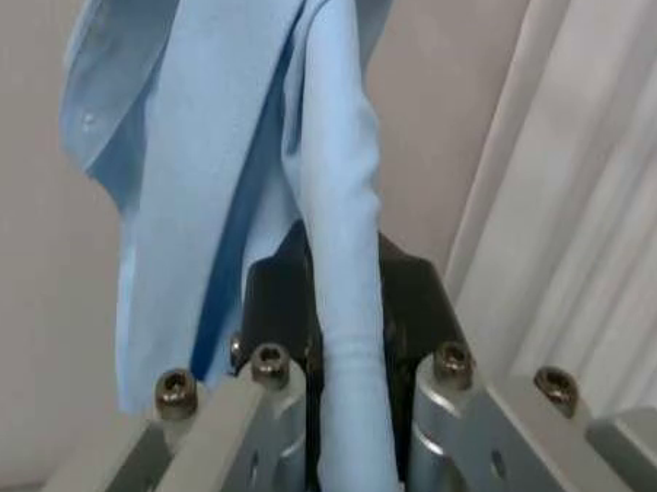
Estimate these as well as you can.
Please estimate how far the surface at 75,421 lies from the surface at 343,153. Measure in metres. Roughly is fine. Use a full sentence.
The real-world distance between the surface at 75,421 and the surface at 343,153 is approximately 0.59 metres.

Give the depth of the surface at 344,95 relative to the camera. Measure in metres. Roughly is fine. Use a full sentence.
The depth of the surface at 344,95 is 0.12 metres.

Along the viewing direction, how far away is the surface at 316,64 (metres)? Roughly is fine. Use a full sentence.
Looking through the camera, the surface at 316,64 is about 0.13 metres away.

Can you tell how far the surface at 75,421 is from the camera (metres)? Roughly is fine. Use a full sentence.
The surface at 75,421 is at a depth of 0.58 metres.

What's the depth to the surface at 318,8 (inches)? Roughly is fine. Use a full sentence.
The surface at 318,8 is at a depth of 5 inches.

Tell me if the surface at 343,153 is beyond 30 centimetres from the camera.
no

